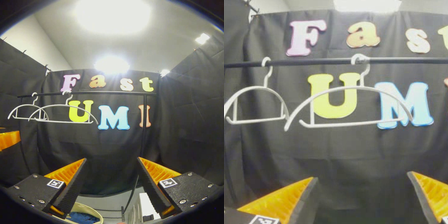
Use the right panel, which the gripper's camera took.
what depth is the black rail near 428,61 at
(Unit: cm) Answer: 45.7 cm
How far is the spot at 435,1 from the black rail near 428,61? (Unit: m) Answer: 2.989 m
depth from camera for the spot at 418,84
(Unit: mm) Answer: 1045 mm
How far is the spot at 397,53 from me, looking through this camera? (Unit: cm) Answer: 115.0 cm
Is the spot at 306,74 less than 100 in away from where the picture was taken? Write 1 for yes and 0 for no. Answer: 1
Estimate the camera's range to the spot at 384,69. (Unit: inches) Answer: 44.3 in
